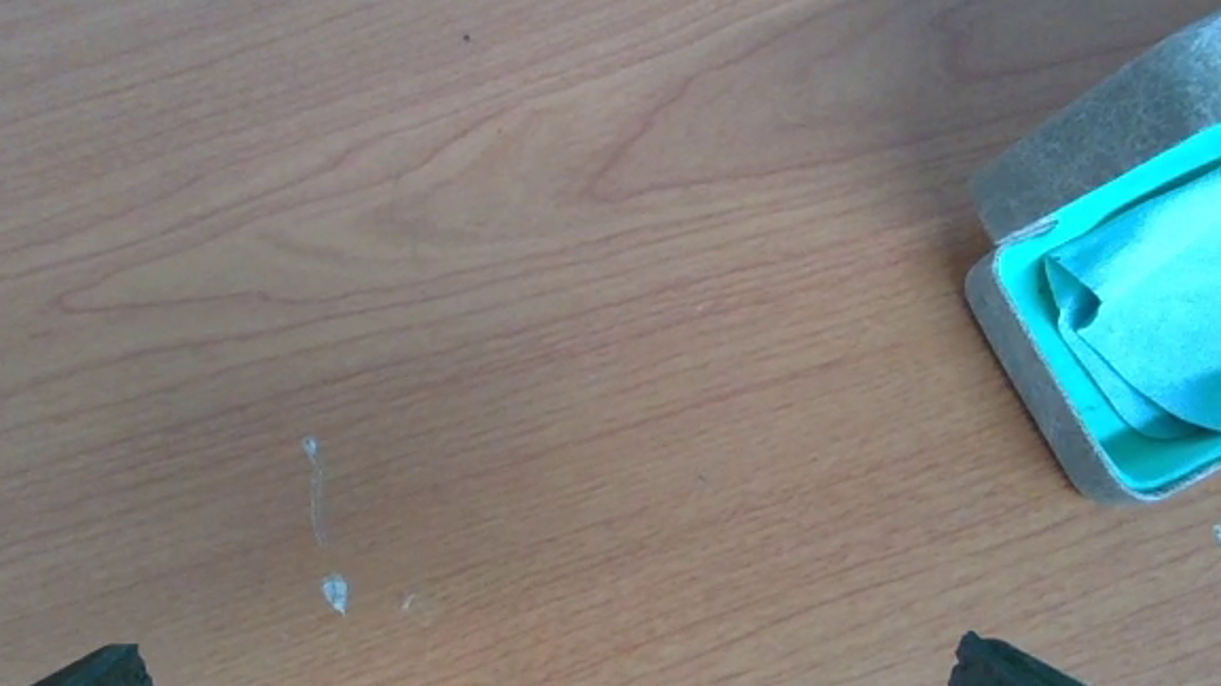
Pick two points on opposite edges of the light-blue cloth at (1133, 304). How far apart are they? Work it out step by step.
Real span ≈ 5.2 cm
Opposite edges: (1133, 208), (1133, 426)
Span in pixels = 426 - 208 = 218 px
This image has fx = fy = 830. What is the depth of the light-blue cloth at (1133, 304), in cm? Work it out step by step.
Depth = focal length × real span / span in pixels = 830 × 5.2 / 218 = 19.8 cm
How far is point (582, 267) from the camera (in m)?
0.208
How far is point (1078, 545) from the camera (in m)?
0.191
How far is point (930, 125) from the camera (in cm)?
21.9
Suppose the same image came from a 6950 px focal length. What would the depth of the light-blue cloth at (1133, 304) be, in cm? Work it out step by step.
Depth = focal length × real span / span in pixels = 6950 × 5.2 / 218 = 165.8 cm
